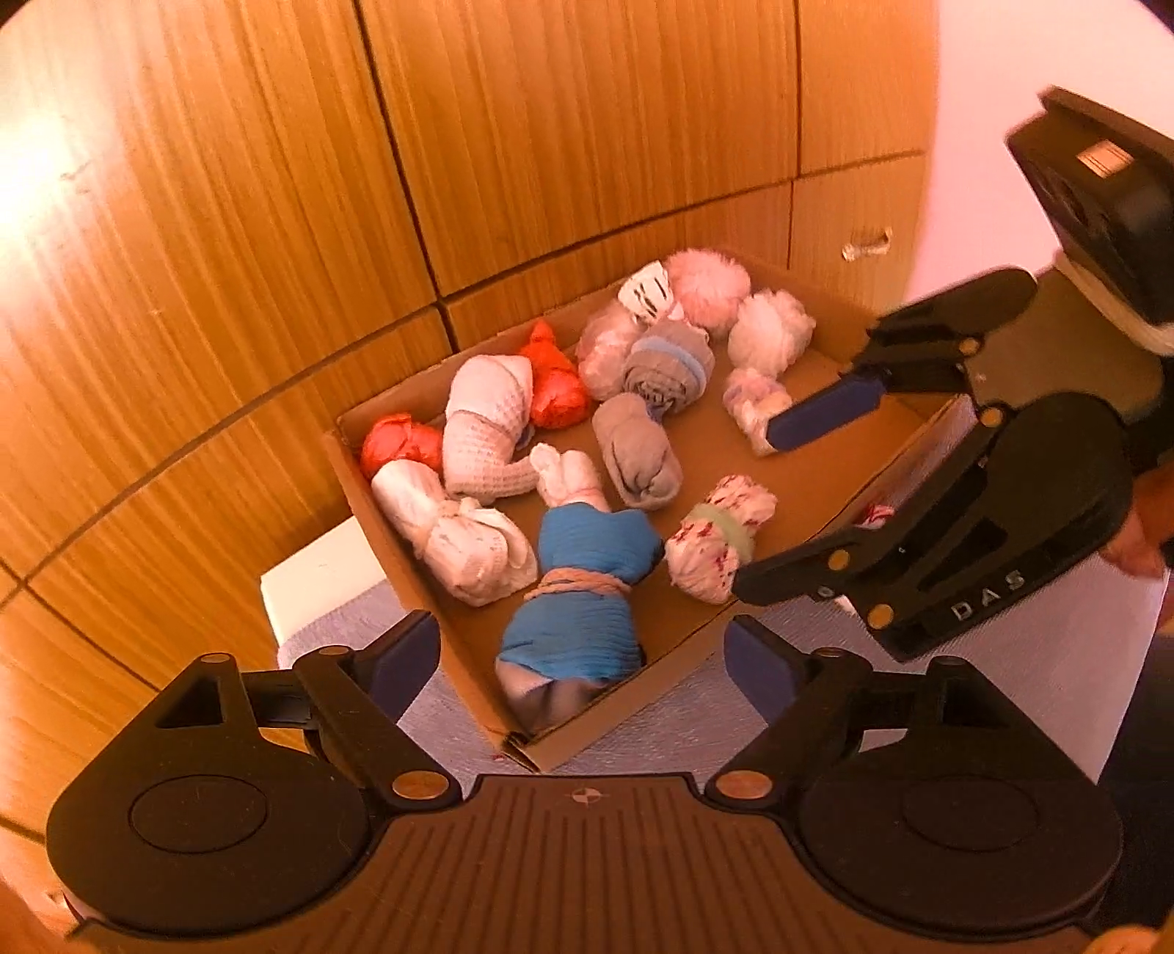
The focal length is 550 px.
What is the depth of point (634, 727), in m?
0.203
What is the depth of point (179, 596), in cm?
27.5
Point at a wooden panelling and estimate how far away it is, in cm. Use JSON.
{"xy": [552, 124], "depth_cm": 26.3}
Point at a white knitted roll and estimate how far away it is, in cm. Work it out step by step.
Pixel: (478, 555)
Opposite edges: (420, 559), (479, 505)
Size in the image = √((479 - 420)² + (559 - 505)²) = 80 px
Actual size ≈ 3.6 cm
Distance = focal length × actual size / size in the image = 550 × 3.6 / 80 = 24.8 cm
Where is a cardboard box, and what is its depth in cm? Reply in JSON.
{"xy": [825, 481], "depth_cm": 26.7}
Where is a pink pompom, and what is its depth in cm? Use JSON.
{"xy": [711, 282], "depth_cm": 32.9}
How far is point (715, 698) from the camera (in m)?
0.207
